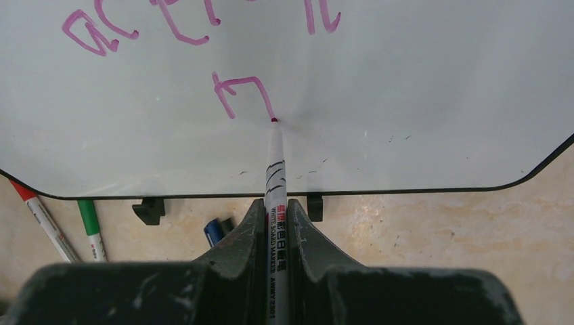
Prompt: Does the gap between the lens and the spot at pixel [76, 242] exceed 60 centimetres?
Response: No

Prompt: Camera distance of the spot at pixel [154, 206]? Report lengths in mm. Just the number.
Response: 264

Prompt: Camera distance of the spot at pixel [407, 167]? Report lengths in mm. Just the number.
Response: 212

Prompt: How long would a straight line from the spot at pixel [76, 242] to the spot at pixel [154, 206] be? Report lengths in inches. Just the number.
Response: 4.4

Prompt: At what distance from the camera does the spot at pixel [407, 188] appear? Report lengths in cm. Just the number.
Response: 23.7

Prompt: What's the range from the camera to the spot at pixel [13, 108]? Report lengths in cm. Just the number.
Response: 17.2

